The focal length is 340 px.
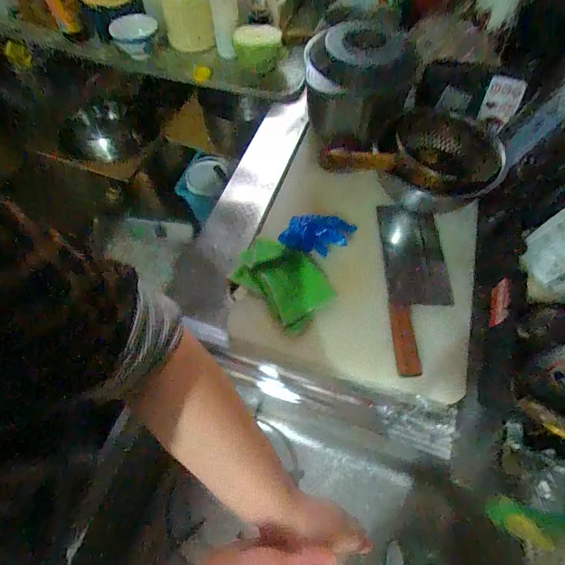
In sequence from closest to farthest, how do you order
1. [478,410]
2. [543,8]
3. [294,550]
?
[294,550] < [478,410] < [543,8]

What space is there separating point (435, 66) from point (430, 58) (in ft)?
0.081

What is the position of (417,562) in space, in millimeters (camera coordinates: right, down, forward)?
(210, 436, 524)

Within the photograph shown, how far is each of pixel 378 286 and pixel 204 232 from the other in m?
0.324

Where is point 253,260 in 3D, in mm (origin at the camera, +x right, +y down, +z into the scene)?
(-49, -36, 558)

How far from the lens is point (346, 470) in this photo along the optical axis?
0.641 metres

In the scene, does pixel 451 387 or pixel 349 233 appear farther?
pixel 349 233

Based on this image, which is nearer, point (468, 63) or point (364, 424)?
point (364, 424)

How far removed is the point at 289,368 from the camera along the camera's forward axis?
51.1 centimetres

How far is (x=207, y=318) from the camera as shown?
54.9cm

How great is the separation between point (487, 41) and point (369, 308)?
19.77 inches

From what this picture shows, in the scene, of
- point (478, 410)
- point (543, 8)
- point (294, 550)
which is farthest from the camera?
point (543, 8)

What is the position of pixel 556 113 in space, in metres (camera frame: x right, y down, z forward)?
(0.414, -0.255, 0.508)

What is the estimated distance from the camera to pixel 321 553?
28.4cm

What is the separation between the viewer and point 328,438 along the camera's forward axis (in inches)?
25.30

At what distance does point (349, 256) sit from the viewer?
56.1cm

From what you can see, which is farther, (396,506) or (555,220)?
(396,506)

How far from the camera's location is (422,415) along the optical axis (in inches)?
18.77

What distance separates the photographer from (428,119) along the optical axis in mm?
705

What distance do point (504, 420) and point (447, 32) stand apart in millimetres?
599

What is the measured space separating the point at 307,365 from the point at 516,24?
0.651 m

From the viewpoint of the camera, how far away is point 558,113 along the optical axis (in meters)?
0.503

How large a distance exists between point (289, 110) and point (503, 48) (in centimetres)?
43.5
